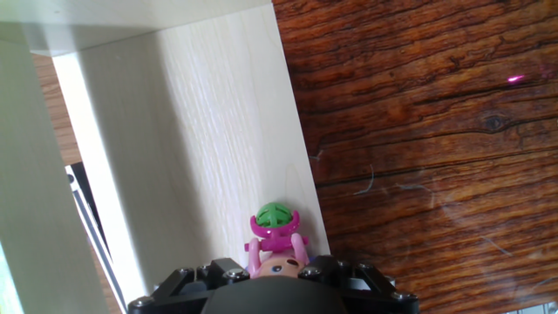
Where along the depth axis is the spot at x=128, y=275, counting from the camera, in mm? 314
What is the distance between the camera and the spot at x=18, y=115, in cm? 22.5
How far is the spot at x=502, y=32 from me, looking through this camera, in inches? 21.4
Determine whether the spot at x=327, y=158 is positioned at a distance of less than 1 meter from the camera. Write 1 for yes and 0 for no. 1
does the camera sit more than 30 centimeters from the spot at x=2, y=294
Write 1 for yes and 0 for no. 0
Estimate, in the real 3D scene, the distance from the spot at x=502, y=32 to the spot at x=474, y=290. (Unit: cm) 37.3
